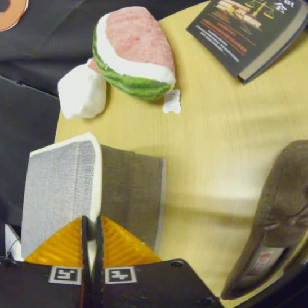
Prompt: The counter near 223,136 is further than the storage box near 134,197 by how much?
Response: Roughly 5.2 centimetres.

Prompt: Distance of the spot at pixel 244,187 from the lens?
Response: Roughly 24.1 centimetres.

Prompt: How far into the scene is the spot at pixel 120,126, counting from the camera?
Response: Roughly 42.6 centimetres.

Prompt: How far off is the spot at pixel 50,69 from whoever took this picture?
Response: Roughly 68.0 centimetres.

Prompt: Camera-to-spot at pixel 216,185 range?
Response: Roughly 26.8 centimetres.

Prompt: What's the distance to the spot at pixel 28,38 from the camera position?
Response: Roughly 45.5 centimetres.

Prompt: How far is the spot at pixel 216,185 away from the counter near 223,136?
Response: Roughly 8.8 centimetres.

